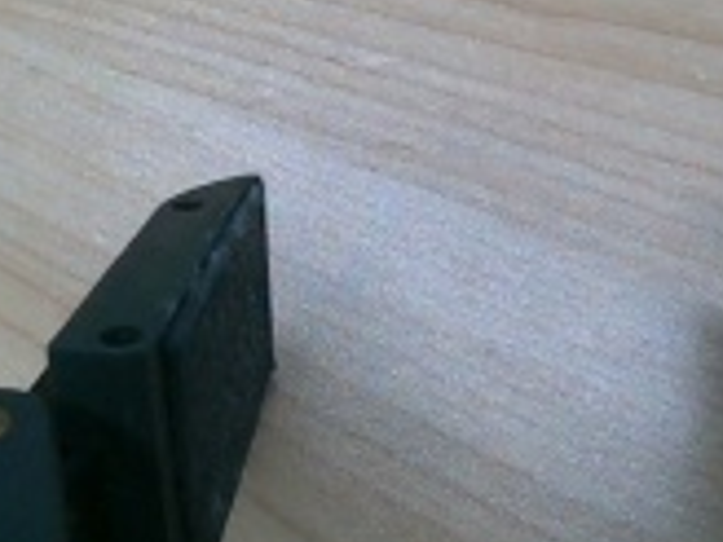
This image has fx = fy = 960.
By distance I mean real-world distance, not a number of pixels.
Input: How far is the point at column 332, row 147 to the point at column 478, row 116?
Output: 19mm
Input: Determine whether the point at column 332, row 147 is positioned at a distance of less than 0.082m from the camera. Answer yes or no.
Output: no
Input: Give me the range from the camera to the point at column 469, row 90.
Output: 123mm
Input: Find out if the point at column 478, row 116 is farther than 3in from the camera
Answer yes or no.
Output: yes
